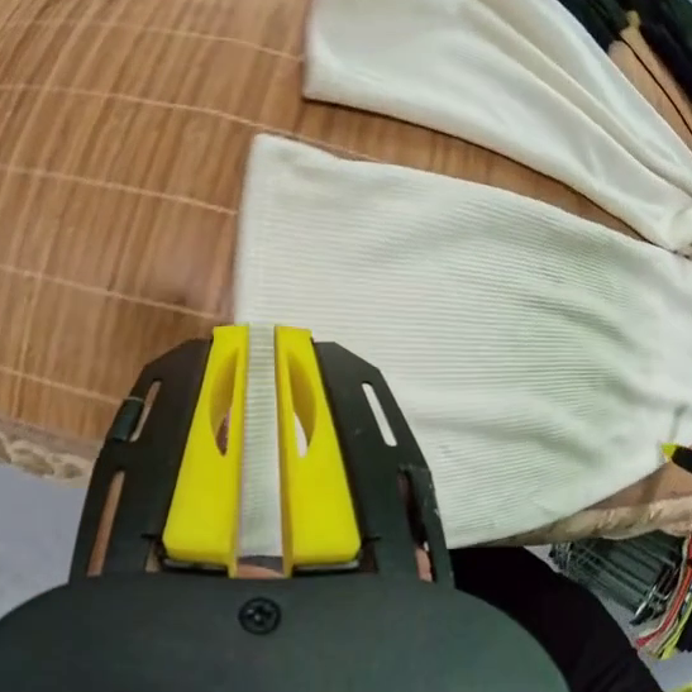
(1) Find the difference in distance from the camera, the surface at column 442, row 92 versus the surface at column 95, row 224. Report lengths in metres. A rough figure will do. Reply in plain English.
Solution: About 0.07 m further away.
(2) Camera distance of the surface at column 306, row 301? Report lengths in metres. A rough figure will do. Reply in plain English.
Solution: I'd estimate 0.21 m.
(3) i need the depth for the surface at column 483, row 56
Report lengths in metres. A rough figure will do. Reply in plain English.
Solution: The surface at column 483, row 56 sits about 0.25 m away.
(4) i need the depth for the surface at column 34, row 271
Report lengths in metres. A rough figure will do. Reply in plain English.
Solution: Its depth is about 0.16 m.
(5) which one closer to camera, the surface at column 47, row 273 or the surface at column 505, row 68? Reply in plain English.
Solution: Closer: the surface at column 47, row 273
(6) How far is it from the surface at column 483, row 56 over to the surface at column 95, row 224? Report lengths in metres. A rough figure will do. Reply in plain English.
Solution: Roughly 0.34 m.
